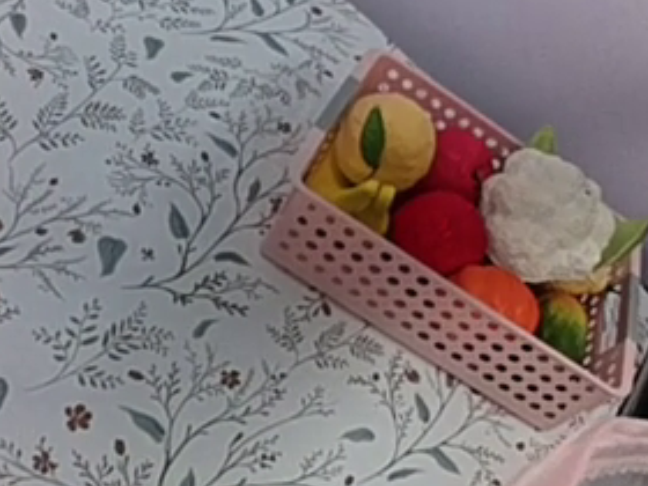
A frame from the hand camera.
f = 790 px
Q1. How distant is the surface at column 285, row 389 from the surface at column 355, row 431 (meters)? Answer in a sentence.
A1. The direct distance between the surface at column 355, row 431 and the surface at column 285, row 389 works out to 0.055 meters.

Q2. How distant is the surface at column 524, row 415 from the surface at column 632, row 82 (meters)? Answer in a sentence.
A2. The direct distance between the surface at column 632, row 82 and the surface at column 524, row 415 works out to 0.393 meters.

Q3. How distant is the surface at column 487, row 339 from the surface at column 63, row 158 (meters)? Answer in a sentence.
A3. The direct distance between the surface at column 63, row 158 and the surface at column 487, row 339 works out to 0.325 meters.

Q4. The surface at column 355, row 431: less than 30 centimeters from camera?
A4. no

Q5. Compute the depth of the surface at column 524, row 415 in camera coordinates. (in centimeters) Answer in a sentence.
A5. The estimated depth of the surface at column 524, row 415 from the camera is 58.1 centimeters.

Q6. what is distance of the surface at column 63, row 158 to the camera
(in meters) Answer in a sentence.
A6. Measured from the camera, the surface at column 63, row 158 is 0.539 meters away.

